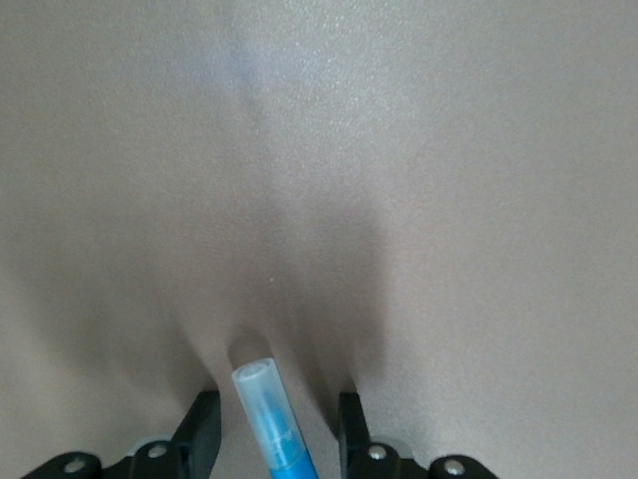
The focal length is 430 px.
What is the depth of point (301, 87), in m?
0.142
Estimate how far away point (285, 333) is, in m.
0.153
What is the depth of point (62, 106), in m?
0.141
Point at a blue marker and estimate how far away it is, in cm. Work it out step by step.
Location: (258, 383)
Endpoints: (263, 453), (301, 438)
Apparent span = √((301 - 263)² + (453 - 438)²) = 41 px
Physical span ≈ 1.4 cm
Depth = focal length · physical span / apparent span = 430 · 1.4 / 41 = 14.7 cm
